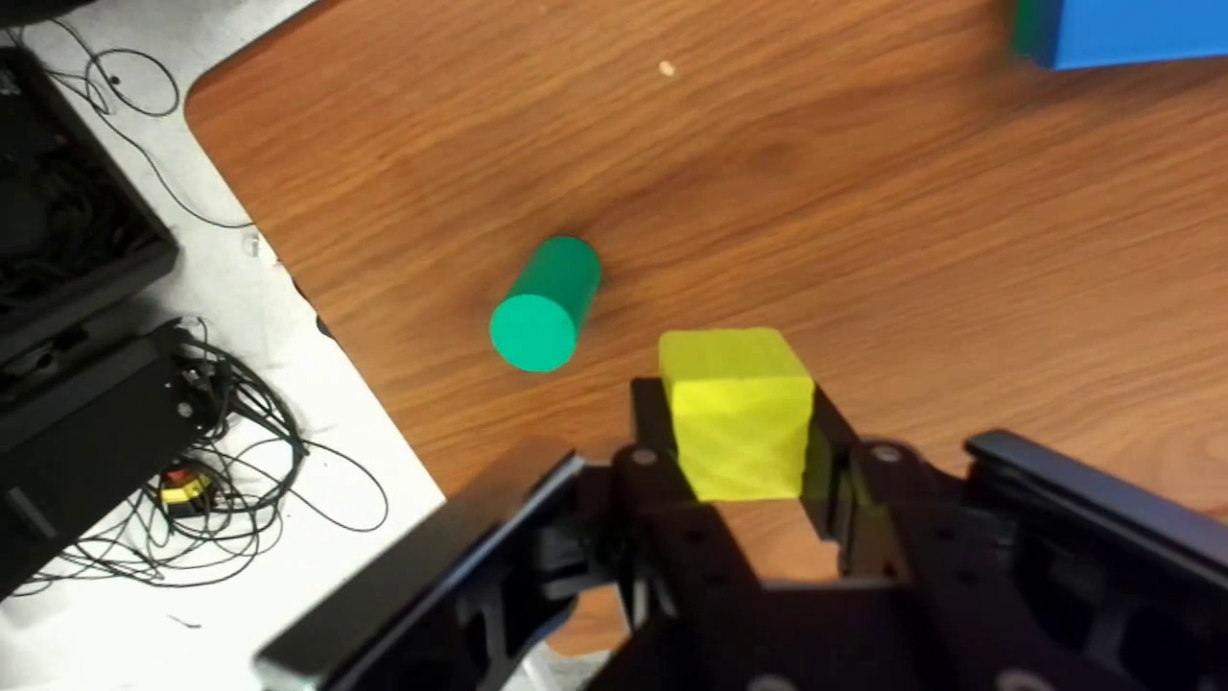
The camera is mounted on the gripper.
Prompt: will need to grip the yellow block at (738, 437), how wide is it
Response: 3.0 cm

